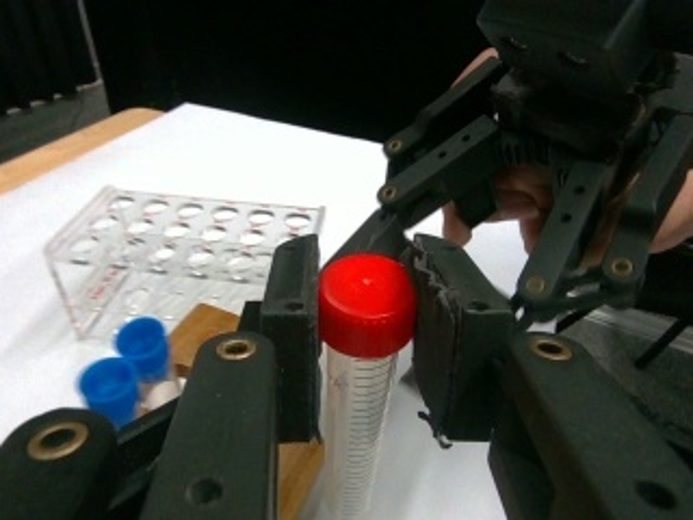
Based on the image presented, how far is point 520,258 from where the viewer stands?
1.310 ft

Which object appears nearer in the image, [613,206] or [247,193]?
[613,206]

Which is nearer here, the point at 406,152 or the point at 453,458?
the point at 406,152

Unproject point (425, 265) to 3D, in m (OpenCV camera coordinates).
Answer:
(0.015, 0.001, 0.094)

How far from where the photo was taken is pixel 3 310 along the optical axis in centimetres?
31.7

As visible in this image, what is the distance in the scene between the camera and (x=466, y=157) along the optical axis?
177 mm

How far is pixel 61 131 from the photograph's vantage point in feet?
6.549

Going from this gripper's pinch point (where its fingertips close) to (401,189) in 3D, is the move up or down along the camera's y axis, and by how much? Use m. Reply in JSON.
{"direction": "up", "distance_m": 0.034}

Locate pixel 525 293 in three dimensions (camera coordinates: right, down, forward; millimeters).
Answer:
(51, 10, 138)

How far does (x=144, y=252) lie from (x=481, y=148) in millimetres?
195

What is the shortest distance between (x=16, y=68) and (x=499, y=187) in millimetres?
2526

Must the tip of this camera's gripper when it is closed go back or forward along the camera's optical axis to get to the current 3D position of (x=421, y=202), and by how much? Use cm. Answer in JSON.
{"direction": "forward", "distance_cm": 7.0}

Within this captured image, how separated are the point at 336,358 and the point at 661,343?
4.408 feet

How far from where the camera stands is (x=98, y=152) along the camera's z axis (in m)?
0.516

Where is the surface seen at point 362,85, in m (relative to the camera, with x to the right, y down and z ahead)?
(0.034, -0.373, 1.009)

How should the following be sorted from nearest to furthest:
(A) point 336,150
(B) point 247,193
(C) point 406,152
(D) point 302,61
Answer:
(C) point 406,152, (B) point 247,193, (A) point 336,150, (D) point 302,61

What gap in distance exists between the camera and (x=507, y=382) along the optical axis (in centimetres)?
7.1

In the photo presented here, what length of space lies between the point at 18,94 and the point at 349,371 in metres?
2.597

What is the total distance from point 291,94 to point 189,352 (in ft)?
3.344

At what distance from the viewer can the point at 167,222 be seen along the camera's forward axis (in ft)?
0.961

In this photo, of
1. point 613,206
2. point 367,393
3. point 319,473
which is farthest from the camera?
point 319,473

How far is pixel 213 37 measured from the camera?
1.143 meters

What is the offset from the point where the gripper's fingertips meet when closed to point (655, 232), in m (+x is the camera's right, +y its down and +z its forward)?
(0.085, -0.015, 0.024)

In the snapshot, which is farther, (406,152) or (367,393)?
(406,152)

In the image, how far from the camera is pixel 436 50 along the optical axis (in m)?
0.898

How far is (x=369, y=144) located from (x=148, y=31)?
98.9 cm

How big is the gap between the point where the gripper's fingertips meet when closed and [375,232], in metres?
0.063
